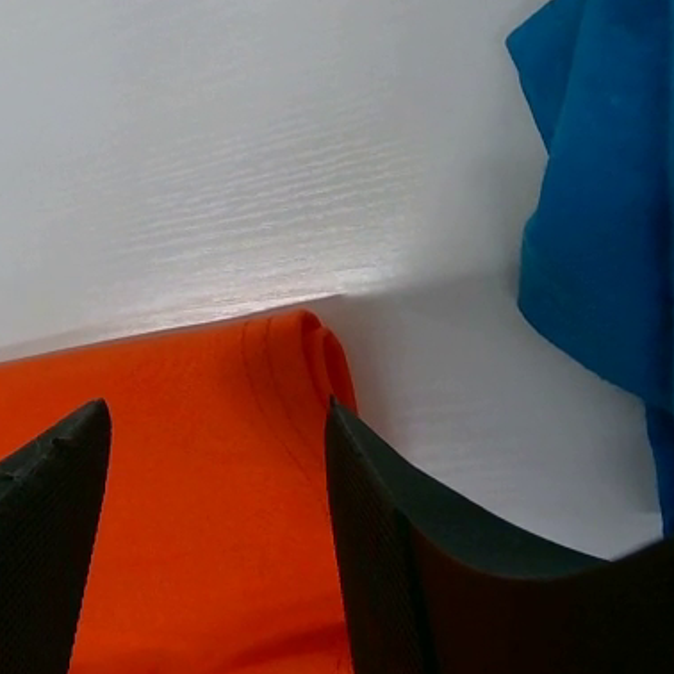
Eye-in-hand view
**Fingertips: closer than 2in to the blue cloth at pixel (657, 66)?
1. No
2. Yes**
1. No

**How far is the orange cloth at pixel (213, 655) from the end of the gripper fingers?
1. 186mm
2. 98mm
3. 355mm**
2. 98mm

